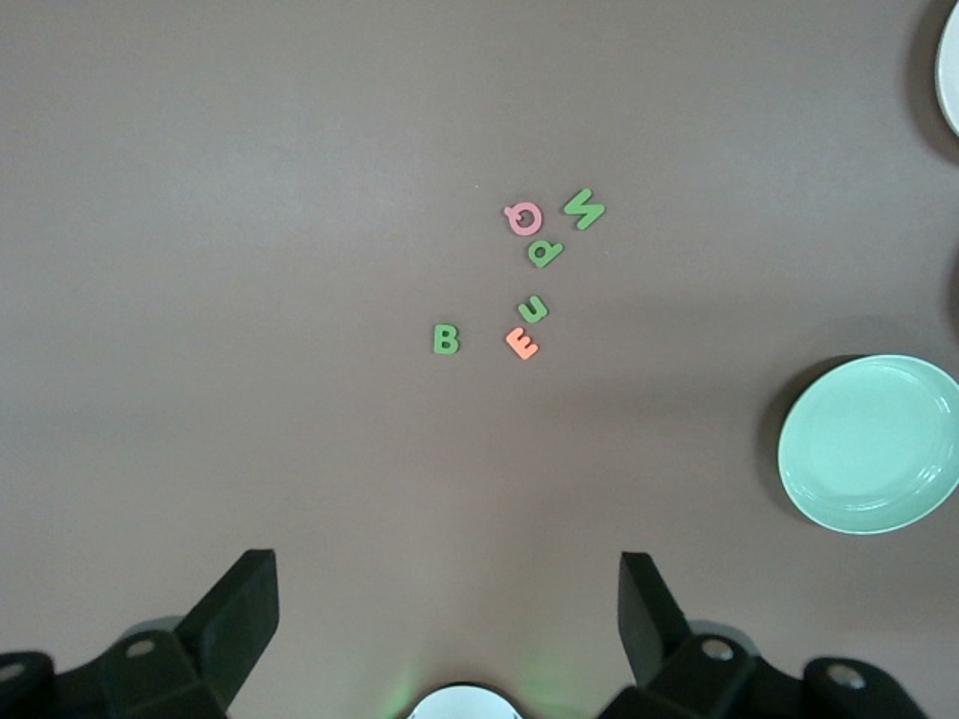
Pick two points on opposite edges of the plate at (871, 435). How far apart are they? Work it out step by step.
True span: about 19.6 cm
Edge pixels: (868, 357), (868, 534)
Span in the image = 534 - 357 = 177 px
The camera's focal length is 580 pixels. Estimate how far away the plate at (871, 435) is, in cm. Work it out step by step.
Depth = focal length * true span / span in the image = 580 * 19.6 / 177 = 64.2 cm
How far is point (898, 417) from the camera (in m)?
0.615
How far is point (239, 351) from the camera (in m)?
0.629
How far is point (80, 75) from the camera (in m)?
0.573
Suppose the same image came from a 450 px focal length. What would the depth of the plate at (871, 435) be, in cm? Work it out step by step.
Depth = focal length * true span / span in the image = 450 * 19.6 / 177 = 49.8 cm
